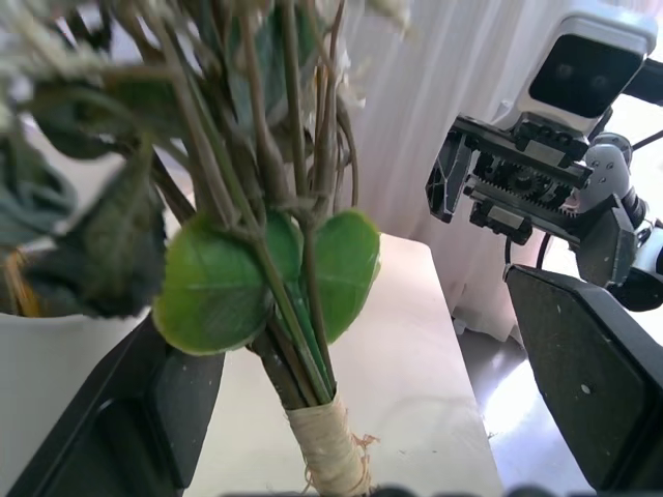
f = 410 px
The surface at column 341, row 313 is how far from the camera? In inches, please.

3 in

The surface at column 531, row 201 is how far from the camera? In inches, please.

9 in

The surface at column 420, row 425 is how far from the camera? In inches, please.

14 in

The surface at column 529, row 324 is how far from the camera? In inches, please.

4 in

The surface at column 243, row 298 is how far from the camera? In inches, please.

3 in

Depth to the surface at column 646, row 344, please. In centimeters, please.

7 cm

